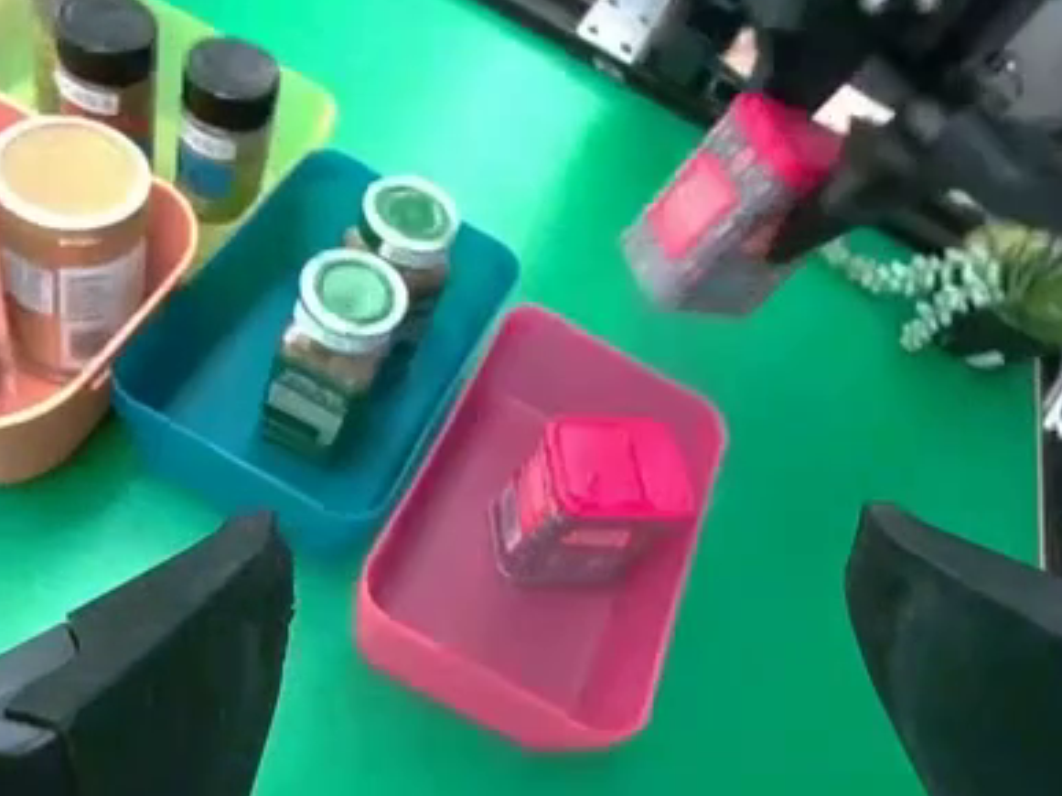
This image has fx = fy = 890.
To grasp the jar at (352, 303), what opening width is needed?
Around 41 mm across.
